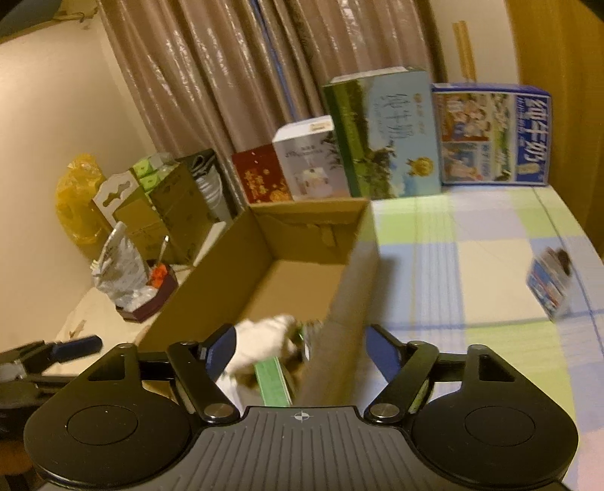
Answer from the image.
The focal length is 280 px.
Input: depth from camera for the point at (128, 358)
(Unit: cm) Just the number.
Output: 7.2
Input: So how far is the point at (482, 307) from the point at (339, 383)? (Unit: cm) Just the number.
Output: 22.6
Input: How far are the point at (151, 306) and the point at (104, 235) from each other? (Unit: cm) Just the number.
Output: 61.6
